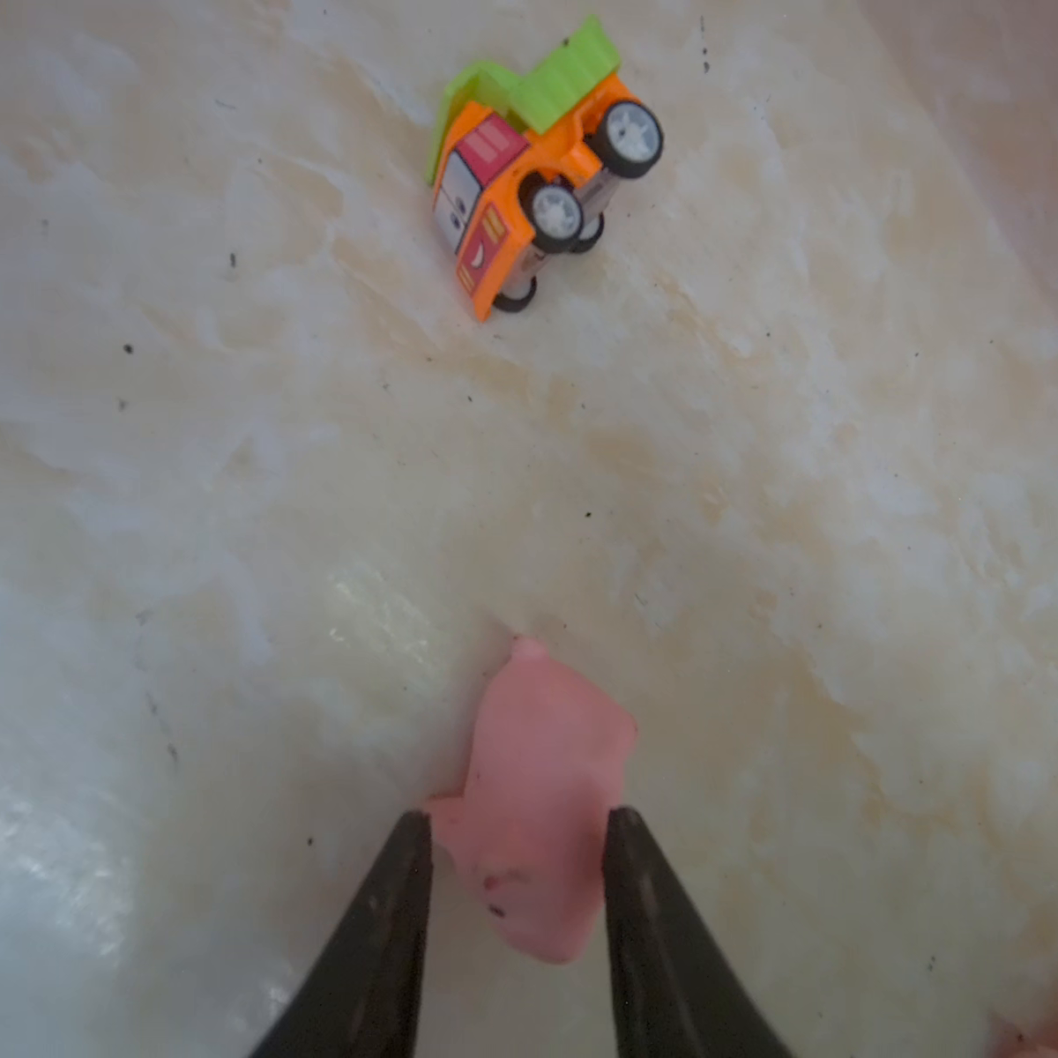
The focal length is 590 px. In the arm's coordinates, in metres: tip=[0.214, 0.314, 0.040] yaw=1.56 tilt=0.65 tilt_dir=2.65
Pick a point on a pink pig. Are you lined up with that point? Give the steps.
Pink pig: at (521, 831)
Going straight down, the gripper lands at: (483, 809)
Error right in the picture: about 0.005 m
Error up in the picture: about -0.002 m
Picture right, in the arm's axes = (cos(yaw), sin(yaw)) = (cos(1.56), sin(1.56)) = (0.011, 1.000)
Picture up, in the arm's axes = (-sin(yaw), cos(yaw)) = (-1.000, 0.011)
Move = error right * picture right + error up * picture up = 0.005 * (0.011, 1.000) + (-0.002) * (-1.000, 0.011) = (0.002, 0.005) m
Target = tip + move = (0.214, 0.314) + (0.002, 0.005) = (0.216, 0.319) m
Distance to move = sqrt(0.002^2 + 0.005^2) = 0.005 m
Lined up (within 0.02 m)? 0.005 < 0.02, so yes
